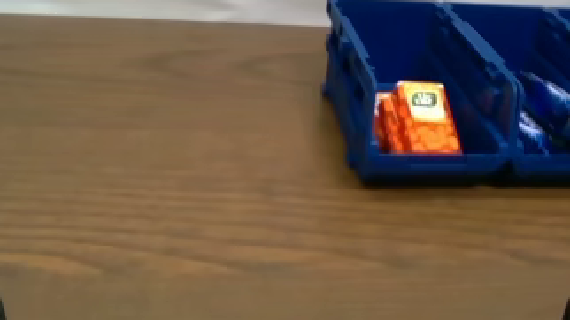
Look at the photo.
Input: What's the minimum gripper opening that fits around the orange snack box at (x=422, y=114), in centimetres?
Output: 4.0 centimetres
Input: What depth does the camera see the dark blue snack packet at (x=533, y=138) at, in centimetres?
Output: 42.3 centimetres from the camera.
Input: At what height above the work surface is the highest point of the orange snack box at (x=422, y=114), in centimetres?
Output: It reaches 5.3 centimetres.
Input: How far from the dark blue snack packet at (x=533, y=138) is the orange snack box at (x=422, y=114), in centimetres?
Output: It's about 9.4 centimetres.
